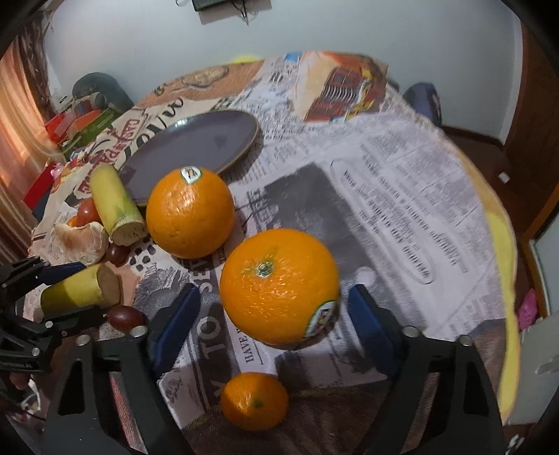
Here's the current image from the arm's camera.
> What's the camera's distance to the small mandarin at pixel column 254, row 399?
around 77 millimeters
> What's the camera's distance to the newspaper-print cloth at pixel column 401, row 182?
around 166 millimeters
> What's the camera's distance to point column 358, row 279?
around 124 millimeters
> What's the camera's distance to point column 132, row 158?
around 254 millimeters
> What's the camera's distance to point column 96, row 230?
around 147 millimeters
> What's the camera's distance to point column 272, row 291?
around 91 millimeters
